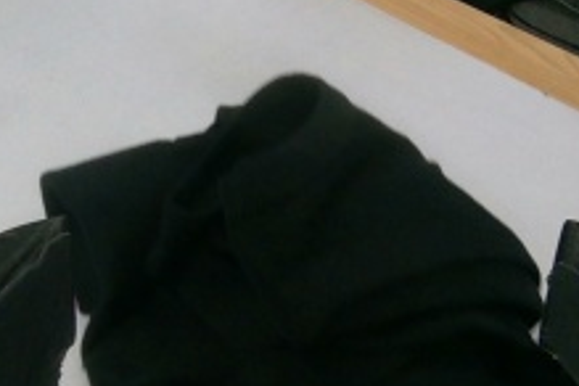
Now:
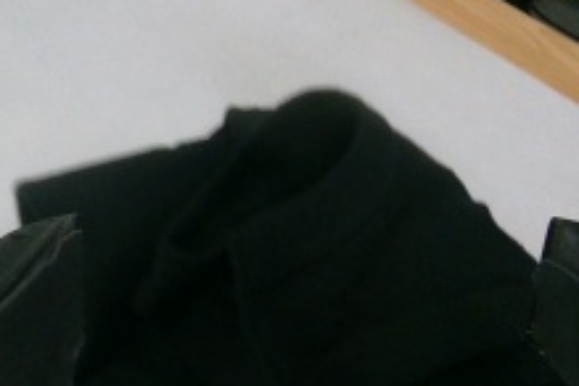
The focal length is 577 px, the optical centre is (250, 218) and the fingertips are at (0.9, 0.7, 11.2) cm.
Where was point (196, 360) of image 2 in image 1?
[201, 306]
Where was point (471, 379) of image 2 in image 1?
[428, 295]
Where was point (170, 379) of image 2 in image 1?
[180, 322]
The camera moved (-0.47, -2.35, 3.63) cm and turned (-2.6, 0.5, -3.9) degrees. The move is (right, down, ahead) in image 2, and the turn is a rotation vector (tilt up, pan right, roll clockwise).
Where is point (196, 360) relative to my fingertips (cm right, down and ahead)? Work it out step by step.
Same point in image 1: (201, 306)
Lens distortion: small
Without the rotation = (201, 306) rotated by (2.6, -0.5, 3.9) degrees = (191, 276)
Disparity in y = 276 - 360 = -84 px
Pixels from centre = 276 - 218 = 58 px
Depth = (focal length × move down - pixels from centre × move ahead) / disparity = (577 × (-2.35) - 58 × 3.63) / (-84) = (-1355.95 - 210.54) / (-84) = -1566.49 / (-84) = 18.6 cm
Right of the camera = (x - centre x) × depth / focal length = (196 - 250) × 18.6 / 577 = -1.7 cm
Down from the camera = (y - centre y) × depth / focal length = (360 - 218) × 18.6 / 577 = 4.6 cm
Offset = (right, down, depth) - fingertips = (-1.7, 4.6, 18.6) - (0.9, 0.7, 11.2) = (-2.6, 3.9, 7.4) cm
Between the fingers? no
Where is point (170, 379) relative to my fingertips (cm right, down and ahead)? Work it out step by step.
Same point in image 1: (180, 322)
Lens distortion: small
Without the rotation = (180, 322) rotated by (2.6, -0.5, 3.9) degrees = (169, 290)
Disparity in y = 290 - 379 = -89 px
Pixels from centre = 290 - 218 = 72 px
Depth = (focal length × move down - pixels from centre × move ahead) / disparity = (577 × (-2.35) - 72 × 3.63) / (-89) = (-1355.95 - 261.36) / (-89) = -1617.31 / (-89) = 18.2 cm
Right of the camera = (x - centre x) × depth / focal length = (170 - 250) × 18.2 / 577 = -2.5 cm
Down from the camera = (y - centre y) × depth / focal length = (379 - 218) × 18.2 / 577 = 5.1 cm
Offset = (right, down, depth) - fingertips = (-2.5, 5.1, 18.2) - (0.9, 0.7, 11.2) = (-3.4, 4.4, 7.0) cm
Between the fingers? no
